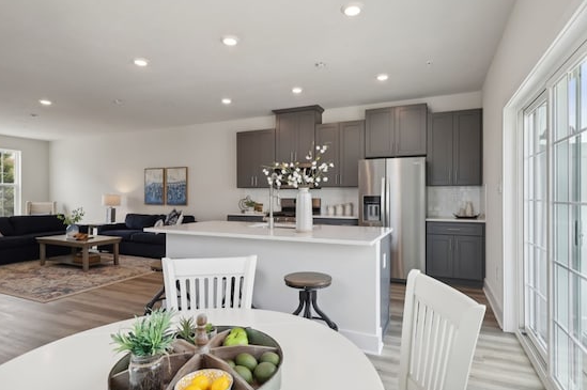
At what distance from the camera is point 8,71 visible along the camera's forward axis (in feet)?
13.4

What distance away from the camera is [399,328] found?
312cm

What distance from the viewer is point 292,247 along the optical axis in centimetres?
298

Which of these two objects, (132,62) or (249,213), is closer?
(132,62)

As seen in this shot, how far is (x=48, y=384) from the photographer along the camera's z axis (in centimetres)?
89

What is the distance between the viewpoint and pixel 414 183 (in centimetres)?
466

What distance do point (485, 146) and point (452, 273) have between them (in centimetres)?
169

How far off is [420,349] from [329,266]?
5.36 ft

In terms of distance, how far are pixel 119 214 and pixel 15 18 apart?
5.85 m

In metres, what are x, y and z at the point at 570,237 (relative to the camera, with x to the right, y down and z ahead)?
(1.57, 0.24, 1.91)

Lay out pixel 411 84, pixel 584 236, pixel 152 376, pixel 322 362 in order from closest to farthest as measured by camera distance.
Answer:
pixel 152 376 → pixel 322 362 → pixel 584 236 → pixel 411 84

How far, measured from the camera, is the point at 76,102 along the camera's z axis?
5411mm

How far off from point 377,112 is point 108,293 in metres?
4.42

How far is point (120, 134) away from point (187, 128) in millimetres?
1980

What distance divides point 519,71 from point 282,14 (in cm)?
186

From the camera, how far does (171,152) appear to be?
7.42 m

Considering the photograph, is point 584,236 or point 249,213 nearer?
point 584,236

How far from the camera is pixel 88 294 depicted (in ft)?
13.7

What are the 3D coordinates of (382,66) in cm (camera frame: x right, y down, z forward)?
(101, -146, 388)

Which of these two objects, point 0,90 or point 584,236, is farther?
point 0,90

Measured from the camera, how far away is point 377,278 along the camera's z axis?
8.86 feet

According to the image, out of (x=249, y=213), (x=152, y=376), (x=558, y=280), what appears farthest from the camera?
(x=249, y=213)

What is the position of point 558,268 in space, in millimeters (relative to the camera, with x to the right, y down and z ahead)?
(1628, 454, 2070)
